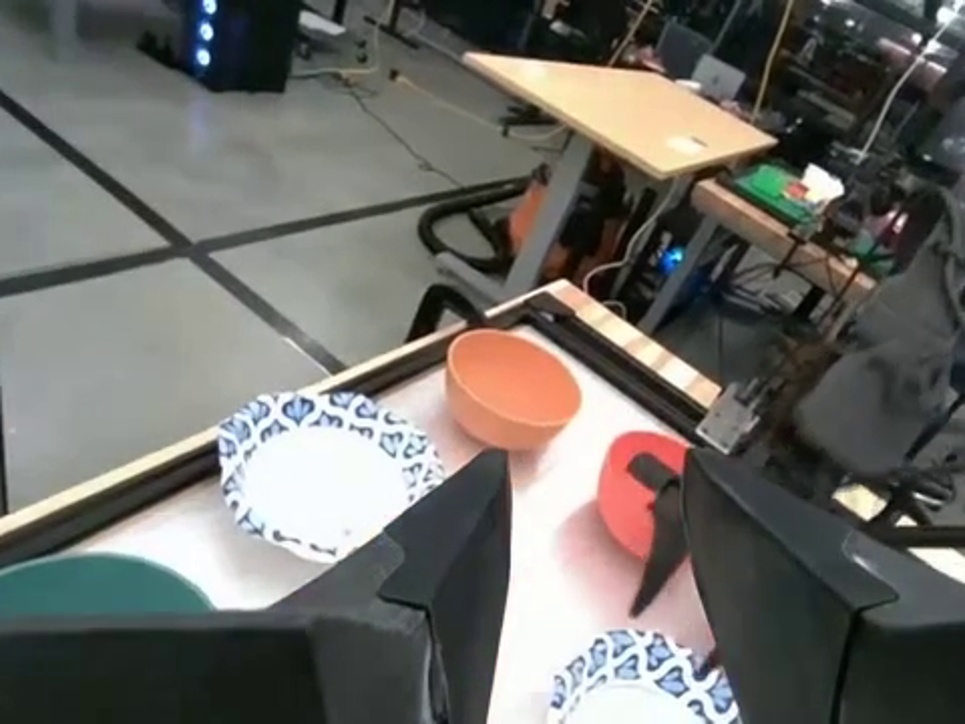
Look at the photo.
[request] What lateral and vertical jog brings the TCP onto the line toward the teal bowl located at (91, 584)?
(A) left by 27.2 cm, then up by 19.4 cm (B) left by 27.2 cm, then down by 19.4 cm (C) right by 27.2 cm, then up by 19.4 cm (D) right by 27.2 cm, then down by 19.4 cm
[reply] (B) left by 27.2 cm, then down by 19.4 cm
[request] By how much should the gripper move forward to bring its tips level with the teal bowl located at (91, 584)?
(A) 5.9 cm (B) 3.1 cm (C) 11.3 cm (D) 21.4 cm
[reply] (D) 21.4 cm
